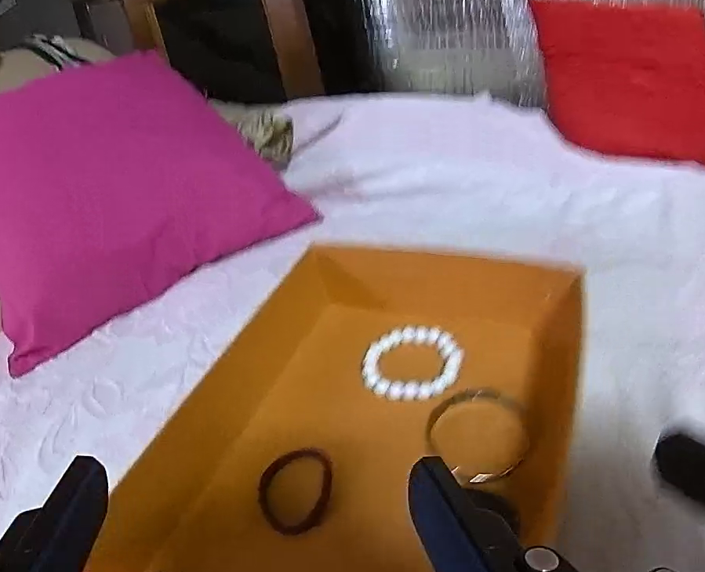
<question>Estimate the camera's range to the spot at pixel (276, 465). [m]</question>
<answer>0.264 m</answer>
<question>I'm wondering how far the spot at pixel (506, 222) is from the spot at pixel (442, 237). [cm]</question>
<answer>8.0 cm</answer>
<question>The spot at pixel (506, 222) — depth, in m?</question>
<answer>0.514 m</answer>
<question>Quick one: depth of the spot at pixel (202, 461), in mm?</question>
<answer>260 mm</answer>
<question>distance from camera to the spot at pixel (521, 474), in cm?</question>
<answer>24.0 cm</answer>
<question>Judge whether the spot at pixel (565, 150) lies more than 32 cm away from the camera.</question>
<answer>yes</answer>
